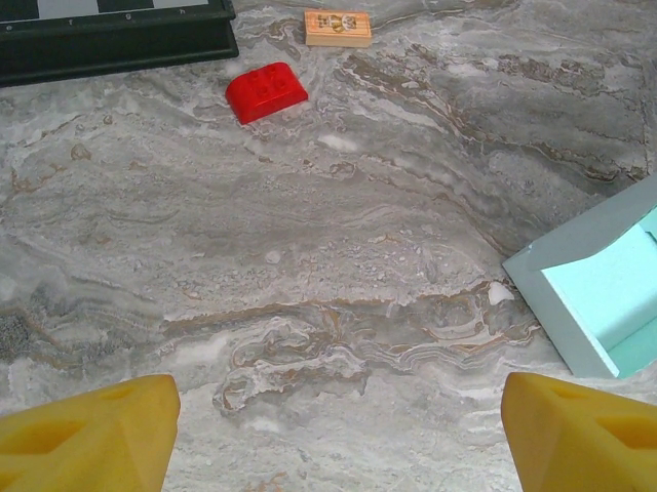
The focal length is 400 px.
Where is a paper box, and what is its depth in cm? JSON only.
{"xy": [585, 277], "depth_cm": 33.3}
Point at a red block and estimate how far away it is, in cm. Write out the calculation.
Position in the image: (268, 89)
Edge pixels: (230, 105), (296, 78)
Size in the image = √((296 − 230)² + (105 − 78)²) = 71 px
Physical size ≈ 5.9 cm
Distance = focal length × physical size ÷ size in the image = 400 × 5.9 ÷ 71 = 33.2 cm
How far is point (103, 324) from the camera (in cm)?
26.9
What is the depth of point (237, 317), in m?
0.28
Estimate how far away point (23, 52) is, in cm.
29.6
